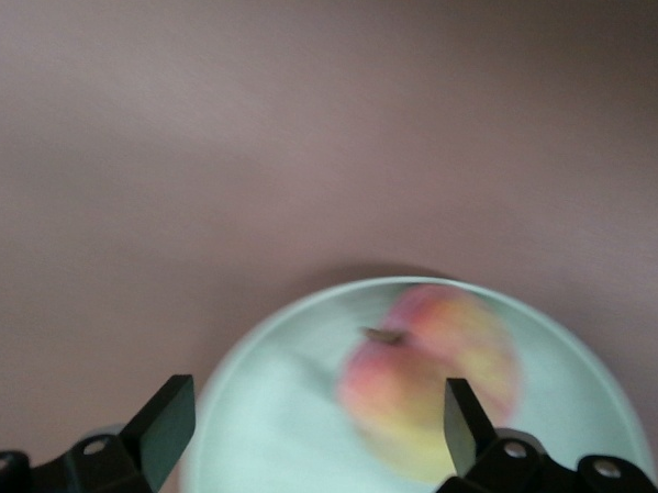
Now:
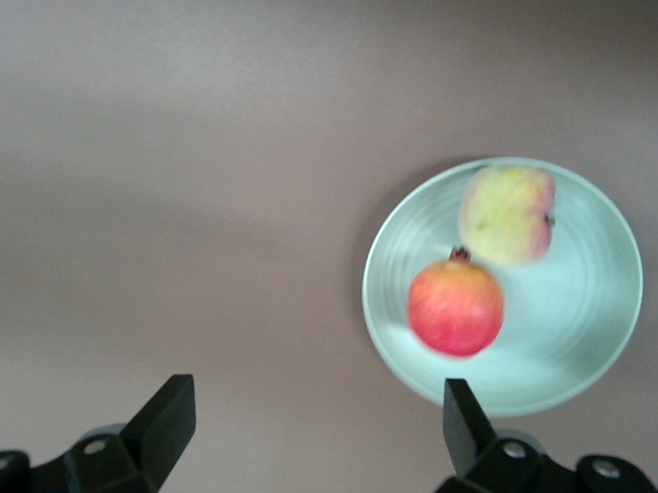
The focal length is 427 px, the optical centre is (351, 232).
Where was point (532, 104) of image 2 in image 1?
[514, 157]
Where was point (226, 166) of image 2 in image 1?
[35, 178]
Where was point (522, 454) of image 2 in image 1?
on the gripper
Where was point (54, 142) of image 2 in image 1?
out of view
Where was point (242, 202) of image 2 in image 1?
[49, 238]
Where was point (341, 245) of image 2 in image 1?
[191, 331]
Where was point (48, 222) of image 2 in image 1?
out of view
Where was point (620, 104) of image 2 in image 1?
[647, 178]
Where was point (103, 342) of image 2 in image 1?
out of view
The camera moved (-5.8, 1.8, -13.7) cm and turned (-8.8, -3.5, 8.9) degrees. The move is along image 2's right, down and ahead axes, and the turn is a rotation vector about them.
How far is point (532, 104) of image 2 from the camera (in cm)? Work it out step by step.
Same point in image 1: (514, 157)
Lens distortion: small
Corrected for the turn = (514, 157) rotated by (8.8, 3.5, -8.9) degrees = (533, 56)
Shift in y = 56 - 104 = -48 px
Pixels from centre = 56 - 232 = -176 px
Depth = (focal length · move down - pixels from centre · move ahead) / shift = (427 · 1.8 - (-176) · (-13.7)) / (-48) = (768.6 - 2411.2) / (-48) = -1642.6 / (-48) = 34.2 cm
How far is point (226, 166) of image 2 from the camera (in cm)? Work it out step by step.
Same point in image 1: (35, 178)
Lens distortion: small
Corrected for the turn = (35, 178) rotated by (8.8, 3.5, -8.9) degrees = (58, 161)
Shift in x = 58 - 226 = -168 px
Pixels from centre = 58 - 351 = -293 px
Depth = (focal length · move right - pixels from centre · move ahead) / shift = (427 · (-5.8) - (-293) · (-13.7)) / (-168) = (-2476.6 - 4014.1) / (-168) = -6490.7 / (-168) = 38.6 cm
